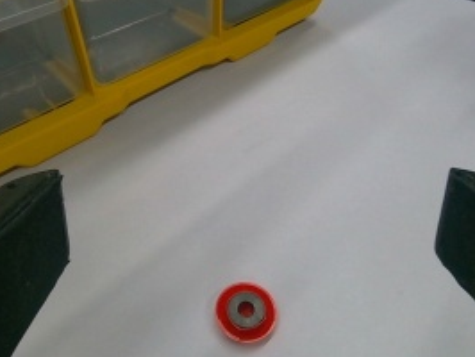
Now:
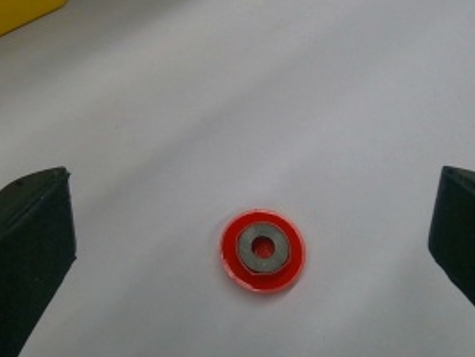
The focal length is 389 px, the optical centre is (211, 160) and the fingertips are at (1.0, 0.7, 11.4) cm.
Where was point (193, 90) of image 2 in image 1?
[194, 194]
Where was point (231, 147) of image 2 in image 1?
[222, 236]
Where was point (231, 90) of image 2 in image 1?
[222, 193]
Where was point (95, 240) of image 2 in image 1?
[111, 311]
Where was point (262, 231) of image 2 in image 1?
[246, 297]
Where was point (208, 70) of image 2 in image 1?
[204, 179]
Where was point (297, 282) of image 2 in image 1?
[272, 335]
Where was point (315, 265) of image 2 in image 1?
[286, 322]
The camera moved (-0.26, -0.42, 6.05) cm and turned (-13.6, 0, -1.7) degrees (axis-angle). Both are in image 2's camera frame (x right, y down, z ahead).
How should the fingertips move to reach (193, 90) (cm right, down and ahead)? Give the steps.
In image 1: (194, 194)
Lens distortion: small
Without the rotation = (194, 194) rotated by (13.6, 0, 1.7) degrees = (194, 101)
Shift in y = 101 - 90 = 11 px
Pixels from centre = 101 - 160 = -59 px
Depth = (focal length * move down - pixels from centre * move ahead) / shift = (389 * (-0.42) - (-59) * 6.05) / 11 = (-163.38 - (-356.95)) / 11 = 193.57 / 11 = 17.6 cm
Right of the camera = (x - centre x) * depth / focal length = (193 - 211) * 17.6 / 389 = -0.8 cm
Down from the camera = (y - centre y) * depth / focal length = (90 - 160) * 17.6 / 389 = -3.2 cm
From the fingertips = (right, down, depth) - fingertips = (-0.8, -3.2, 17.6) - (1.0, 0.7, 11.4) = (-1.8, -3.9, 6.2) cm
Between the fingers? no
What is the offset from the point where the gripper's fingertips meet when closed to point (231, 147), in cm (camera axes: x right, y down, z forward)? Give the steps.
In image 1: (222, 236)
Lens distortion: small, but there's too little parallax to triangulate reliably
Depth ≈ 16.2 cm
Right of the camera = (x - centre x) * depth / focal length = (231 - 211) * 16.2 / 389 = 0.8 cm
Down from the camera = (y - centre y) * depth / focal length = (147 - 160) * 16.2 / 389 = -0.5 cm
From the fingertips = (right, down, depth) - fingertips = (0.8, -0.5, 16.2) - (1.0, 0.7, 11.4) = (-0.2, -1.2, 4.8) cm
Between the fingers? no
